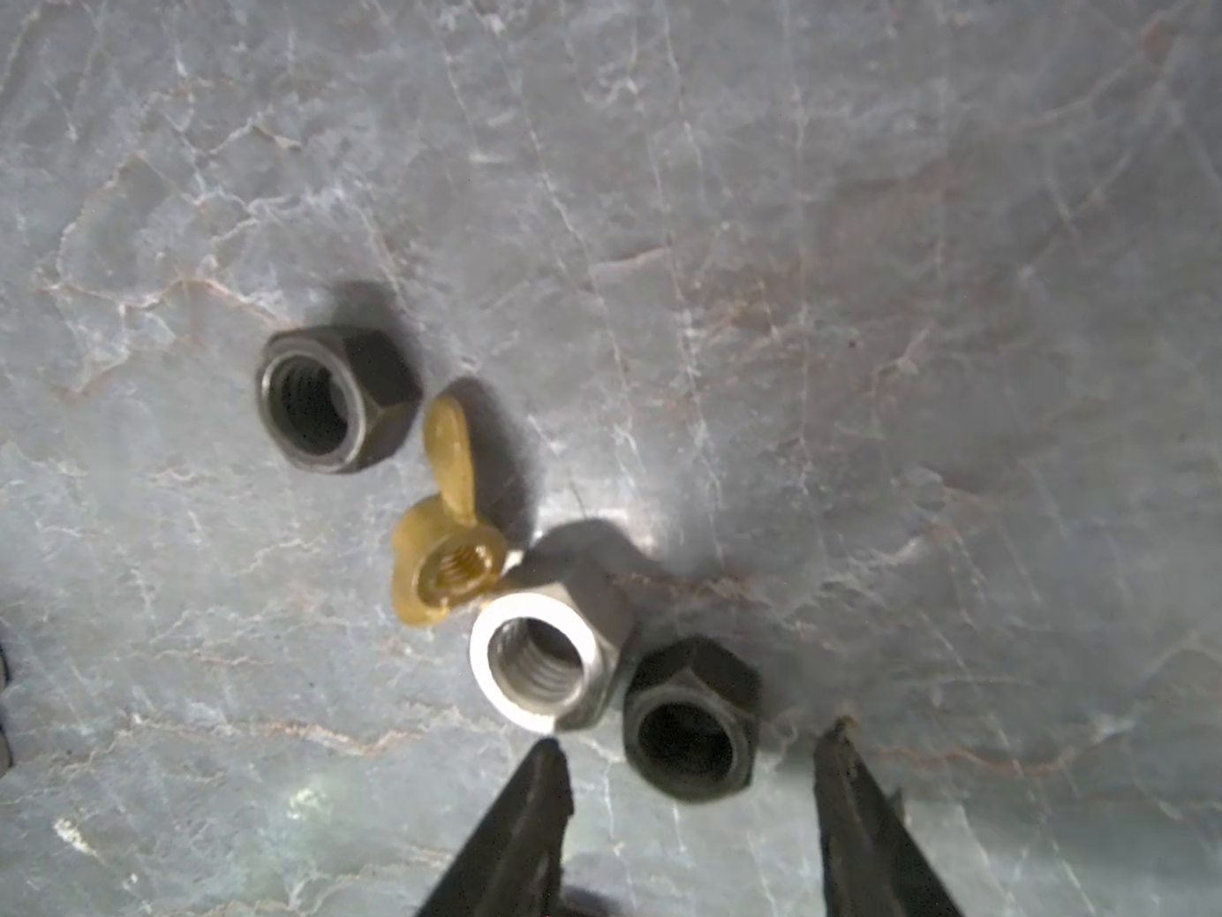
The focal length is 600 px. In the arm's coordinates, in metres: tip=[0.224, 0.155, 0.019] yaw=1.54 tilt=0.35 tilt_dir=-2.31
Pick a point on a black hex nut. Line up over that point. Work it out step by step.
Black hex nut: pixel (688, 720)
Spot straight below the gripper: (680, 769)
Error right in the image ≈ 0.000 m
Error up in the image ≈ 0.003 m
Image right, in the arm's axes = (cos(yaw), sin(yaw)) = (cos(1.54), sin(1.54)) = (0.031, 1.000)
Image up, in the arm's axes = (-sin(yaw), cos(yaw)) = (-1.000, 0.031)
Move = error right · image right + error up · image up = 0.000 · (0.031, 1.000) + 0.003 · (-1.000, 0.031) = (-0.003, 0.000) m
Target = tip + move = (0.224, 0.155) + (-0.003, 0.000) = (0.221, 0.155) m
Length of the move = √((-0.003)² + 0.000²) = 0.003 m
Lined up before the move (within 0.02 m)? 0.003 < 0.02, so yes
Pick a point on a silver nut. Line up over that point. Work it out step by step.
Silver nut: pixel (542, 658)
Spot straight below the gripper: (680, 769)
Error right in the image ≈ -0.027 m
Error up in the image ≈ 0.009 m
Image right, in the arm's axes = (cos(yaw), sin(yaw)) = (cos(1.54), sin(1.54)) = (0.031, 1.000)
Image up, in the arm's axes = (-sin(yaw), cos(yaw)) = (-1.000, 0.031)
Move = error right · image right + error up · image up = -0.027 · (0.031, 1.000) + 0.009 · (-1.000, 0.031) = (-0.010, -0.027) m
Target = tip + move = (0.224, 0.155) + (-0.010, -0.027) = (0.214, 0.128) m
Length of the move = √((-0.010)² + (-0.027)²) = 0.029 m
Lined up before the move (within 0.02 m)? 0.029 ≥ 0.02, so no
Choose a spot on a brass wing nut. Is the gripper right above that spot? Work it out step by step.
Brass wing nut: pixel (449, 557)
Spot straight below the gripper: (680, 769)
Error right in the image ≈ -0.038 m
Error up in the image ≈ 0.030 m
Image right, in the arm's axes = (cos(yaw), sin(yaw)) = (cos(1.54), sin(1.54)) = (0.031, 1.000)
Image up, in the arm's axes = (-sin(yaw), cos(yaw)) = (-1.000, 0.031)
Move = error right · image right + error up · image up = -0.038 · (0.031, 1.000) + 0.030 · (-1.000, 0.031) = (-0.031, -0.037) m
Target = tip + move = (0.224, 0.155) + (-0.031, -0.037) = (0.193, 0.118) m
Length of the move = √((-0.031)² + (-0.037)²) = 0.048 m
Lined up (within 0.02 m)? 0.048 ≥ 0.02, so no
